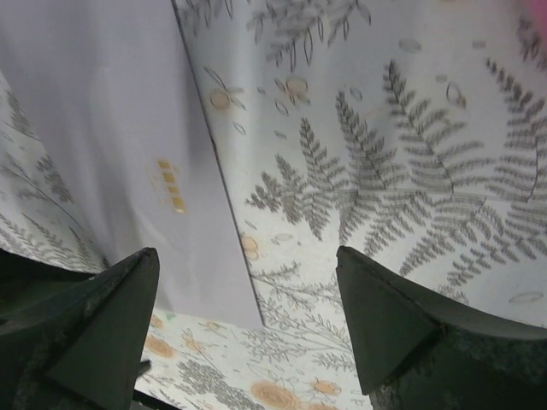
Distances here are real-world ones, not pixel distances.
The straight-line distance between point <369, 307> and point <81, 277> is 0.198 m.
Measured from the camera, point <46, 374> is 0.065 m away.
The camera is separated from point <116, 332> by 0.099 m.
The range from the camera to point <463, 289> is 0.174 m.
